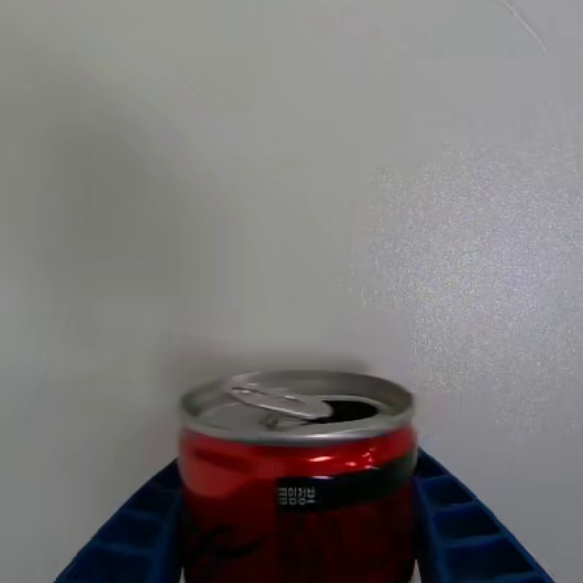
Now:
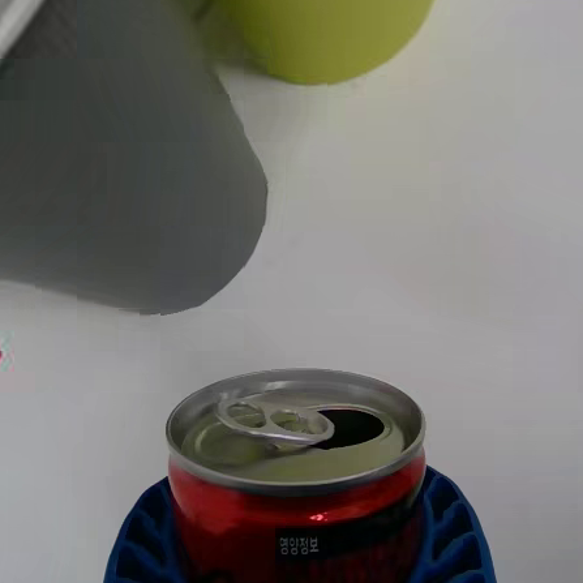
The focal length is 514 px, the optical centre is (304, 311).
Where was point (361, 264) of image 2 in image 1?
[21, 245]
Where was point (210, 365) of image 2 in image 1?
out of view
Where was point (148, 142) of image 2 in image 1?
out of view
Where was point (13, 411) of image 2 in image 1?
out of view
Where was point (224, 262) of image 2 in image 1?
out of view
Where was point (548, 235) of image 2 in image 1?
[434, 153]
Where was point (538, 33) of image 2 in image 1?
out of view
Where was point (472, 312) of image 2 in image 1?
[279, 347]
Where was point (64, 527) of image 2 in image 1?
out of view
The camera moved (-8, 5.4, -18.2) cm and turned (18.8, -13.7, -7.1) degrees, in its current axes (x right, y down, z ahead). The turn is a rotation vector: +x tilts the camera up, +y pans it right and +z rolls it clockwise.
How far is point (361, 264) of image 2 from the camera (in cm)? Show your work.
Match in image 1: (21, 245)
Lens distortion: small
Corrected for the turn = (21, 245) rotated by (-18.8, 13.7, 7.1) degrees = (164, 389)
Parallax in x = 164 - 361 = -197 px
Pixels from centre = 164 - 304 = -140 px
Depth = (focal length · move right - pixels from centre · move ahead) / parallax = (514 · (-8) - (-140) · (-18.2)) / (-197) = (-4112 - 2548) / (-197) = -6660 / (-197) = 33.8 cm
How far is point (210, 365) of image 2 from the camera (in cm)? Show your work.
Match in image 1: out of view, so can't triangulate
Depth by eye ≈ 34.5 cm
